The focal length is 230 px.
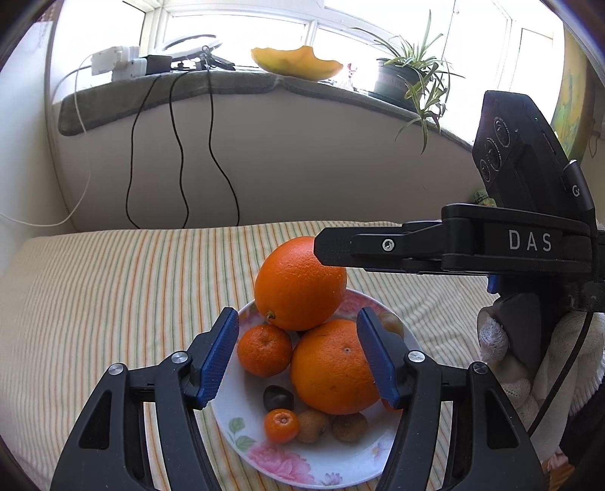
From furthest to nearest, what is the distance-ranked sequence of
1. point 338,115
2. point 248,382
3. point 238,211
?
point 238,211, point 338,115, point 248,382

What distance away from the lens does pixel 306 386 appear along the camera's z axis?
131mm

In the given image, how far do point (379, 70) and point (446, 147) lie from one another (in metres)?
0.263

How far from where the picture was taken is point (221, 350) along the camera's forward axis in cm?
8.8

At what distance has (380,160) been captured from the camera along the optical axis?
46.8cm

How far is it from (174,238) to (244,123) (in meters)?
0.222

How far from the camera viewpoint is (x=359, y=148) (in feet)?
1.424

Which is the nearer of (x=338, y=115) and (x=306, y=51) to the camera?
(x=306, y=51)

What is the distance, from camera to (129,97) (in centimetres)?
24.0

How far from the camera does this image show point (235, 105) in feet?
1.034

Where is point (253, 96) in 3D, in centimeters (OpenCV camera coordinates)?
(-7.3, -25.1, 31.4)

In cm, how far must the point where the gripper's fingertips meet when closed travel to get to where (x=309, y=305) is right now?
1.8

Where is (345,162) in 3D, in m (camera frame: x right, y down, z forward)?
(0.097, -0.183, 0.450)

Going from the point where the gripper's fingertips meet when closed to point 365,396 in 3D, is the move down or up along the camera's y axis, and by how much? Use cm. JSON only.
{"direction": "down", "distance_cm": 5.8}

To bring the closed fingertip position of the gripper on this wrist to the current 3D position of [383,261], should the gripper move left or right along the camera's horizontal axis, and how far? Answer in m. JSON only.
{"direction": "right", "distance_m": 0.033}

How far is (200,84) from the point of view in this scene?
10.71 inches

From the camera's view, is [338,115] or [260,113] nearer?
[260,113]

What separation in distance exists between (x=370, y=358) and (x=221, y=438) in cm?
13.1

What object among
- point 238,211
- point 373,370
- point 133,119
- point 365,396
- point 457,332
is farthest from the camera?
point 238,211

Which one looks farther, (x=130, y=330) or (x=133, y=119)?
(x=133, y=119)

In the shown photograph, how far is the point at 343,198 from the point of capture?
516 mm

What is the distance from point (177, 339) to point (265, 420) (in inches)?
4.29

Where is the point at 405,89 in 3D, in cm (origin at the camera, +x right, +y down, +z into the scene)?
(23.3, -35.1, 37.6)

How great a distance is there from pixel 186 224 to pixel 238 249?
231 millimetres

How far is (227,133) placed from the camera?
0.344m

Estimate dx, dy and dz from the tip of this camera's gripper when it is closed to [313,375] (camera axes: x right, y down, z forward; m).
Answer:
(0.010, 0.043, 0.001)

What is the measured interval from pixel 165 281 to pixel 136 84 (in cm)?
32.5
